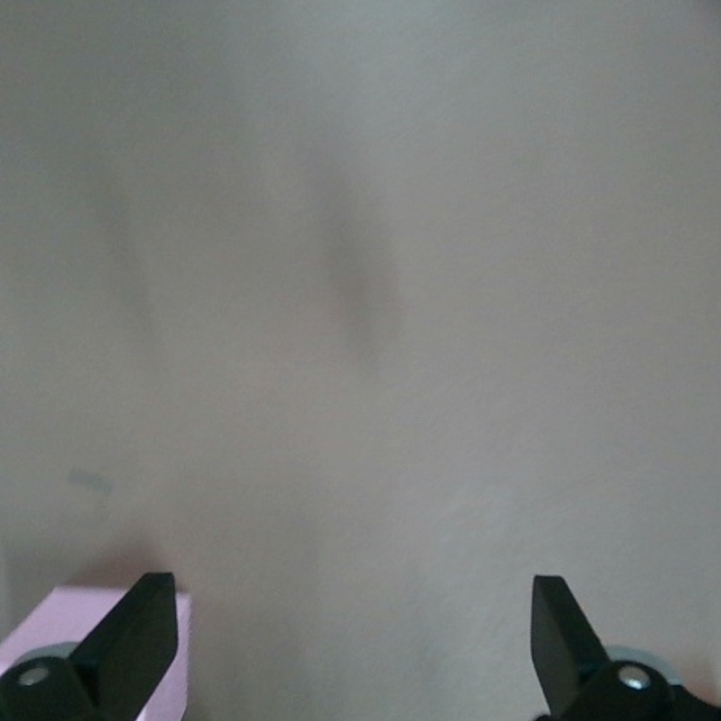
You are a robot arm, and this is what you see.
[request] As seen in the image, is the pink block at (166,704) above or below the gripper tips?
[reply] The pink block at (166,704) appears below the gripper tips in the image.
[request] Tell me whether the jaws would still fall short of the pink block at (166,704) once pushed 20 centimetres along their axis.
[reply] no
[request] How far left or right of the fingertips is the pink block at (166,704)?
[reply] Should be 8.7 centimetres left.
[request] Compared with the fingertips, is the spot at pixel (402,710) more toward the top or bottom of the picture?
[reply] The spot at pixel (402,710) is closer to the bottom edge than the fingertips.
